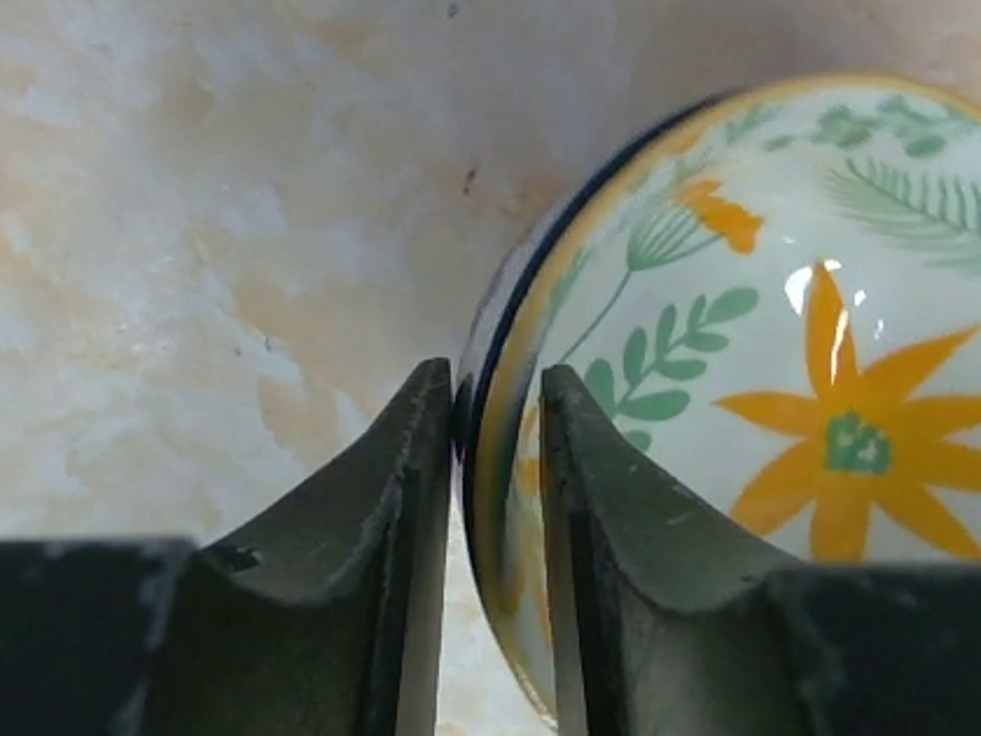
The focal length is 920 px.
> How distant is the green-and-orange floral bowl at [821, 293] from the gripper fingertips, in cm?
6.7cm
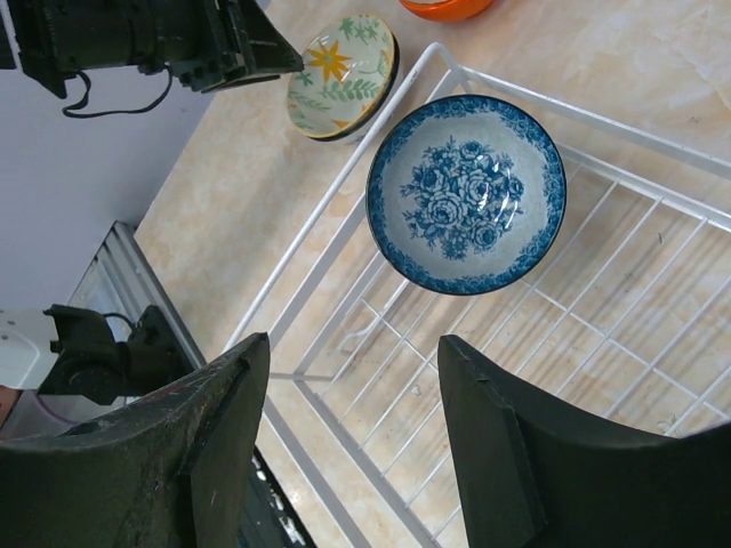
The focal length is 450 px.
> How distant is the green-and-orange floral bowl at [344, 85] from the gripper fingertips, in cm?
37.3cm
